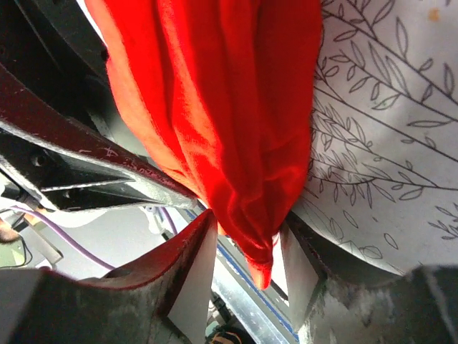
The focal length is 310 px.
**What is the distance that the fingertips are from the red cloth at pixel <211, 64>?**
The gap is 0.089 meters.

